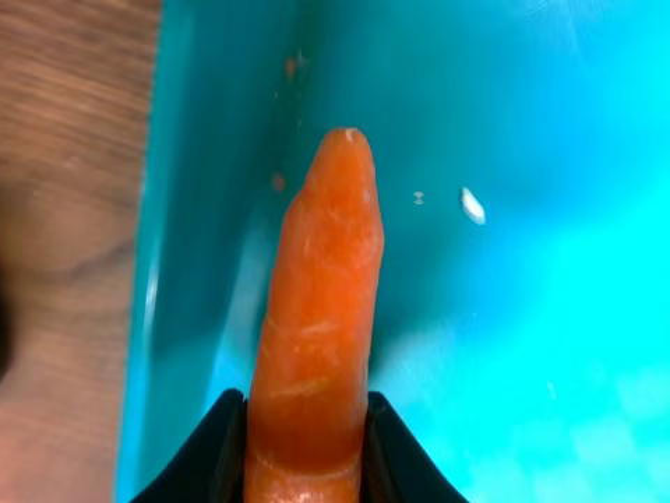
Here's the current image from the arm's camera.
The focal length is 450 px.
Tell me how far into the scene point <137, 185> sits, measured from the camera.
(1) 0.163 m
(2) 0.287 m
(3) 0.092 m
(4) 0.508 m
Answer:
(3) 0.092 m
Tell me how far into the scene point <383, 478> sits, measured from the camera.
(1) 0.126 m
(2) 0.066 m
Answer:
(2) 0.066 m
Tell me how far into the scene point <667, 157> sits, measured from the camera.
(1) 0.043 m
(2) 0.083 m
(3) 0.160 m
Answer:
(2) 0.083 m
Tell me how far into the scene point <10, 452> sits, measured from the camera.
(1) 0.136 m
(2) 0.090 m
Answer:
(1) 0.136 m
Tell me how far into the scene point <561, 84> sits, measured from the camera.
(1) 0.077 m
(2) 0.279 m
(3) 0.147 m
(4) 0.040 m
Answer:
(1) 0.077 m
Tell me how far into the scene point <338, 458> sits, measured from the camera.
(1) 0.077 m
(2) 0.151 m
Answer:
(1) 0.077 m
